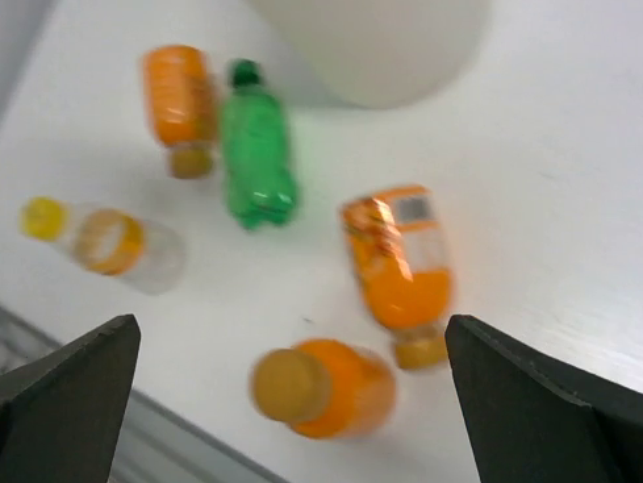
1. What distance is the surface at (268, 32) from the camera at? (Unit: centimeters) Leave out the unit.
51.7
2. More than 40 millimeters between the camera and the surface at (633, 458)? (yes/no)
yes
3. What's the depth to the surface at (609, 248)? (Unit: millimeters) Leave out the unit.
336
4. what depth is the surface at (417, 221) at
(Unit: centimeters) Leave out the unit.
33.2
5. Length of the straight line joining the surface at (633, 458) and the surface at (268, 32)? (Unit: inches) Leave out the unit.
20.3
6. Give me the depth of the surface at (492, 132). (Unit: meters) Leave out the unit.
0.390
